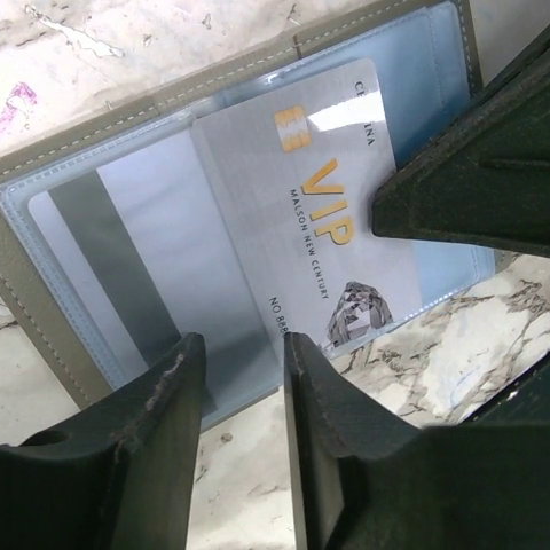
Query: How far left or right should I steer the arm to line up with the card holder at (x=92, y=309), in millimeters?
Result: left 44mm
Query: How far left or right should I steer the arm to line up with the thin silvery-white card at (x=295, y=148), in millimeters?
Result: right 14mm
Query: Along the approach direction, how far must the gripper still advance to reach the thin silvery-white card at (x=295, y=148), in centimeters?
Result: 4cm
